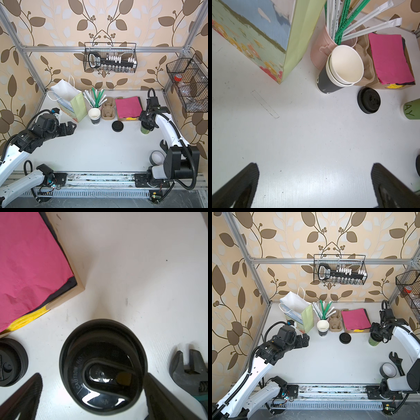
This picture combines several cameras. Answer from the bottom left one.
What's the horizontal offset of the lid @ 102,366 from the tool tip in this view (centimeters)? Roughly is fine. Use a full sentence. The arm's lateral step to align the jaws with the lid @ 102,366 is 1 cm right.
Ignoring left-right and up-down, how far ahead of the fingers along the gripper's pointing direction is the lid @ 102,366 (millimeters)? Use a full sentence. The forward offset of the lid @ 102,366 from the gripper's fingertips along the gripper's pointing direction is 12 mm.
